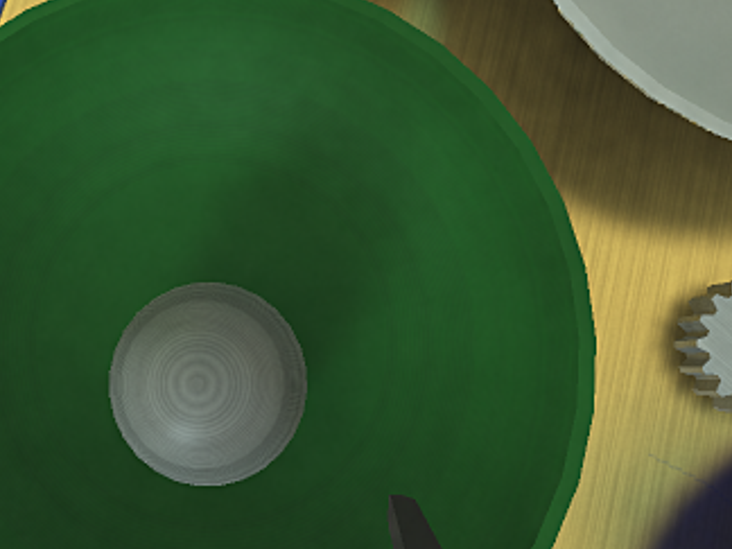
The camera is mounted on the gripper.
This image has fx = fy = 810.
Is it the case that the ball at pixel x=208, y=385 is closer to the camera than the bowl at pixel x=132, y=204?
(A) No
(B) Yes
B
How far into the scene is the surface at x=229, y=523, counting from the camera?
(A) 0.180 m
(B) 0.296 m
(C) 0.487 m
A
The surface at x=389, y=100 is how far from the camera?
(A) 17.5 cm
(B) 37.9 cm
A
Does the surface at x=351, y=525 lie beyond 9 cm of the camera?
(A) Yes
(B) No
A
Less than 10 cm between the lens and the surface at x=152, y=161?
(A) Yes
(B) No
B
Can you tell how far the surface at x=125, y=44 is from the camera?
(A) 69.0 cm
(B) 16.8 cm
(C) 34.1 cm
B
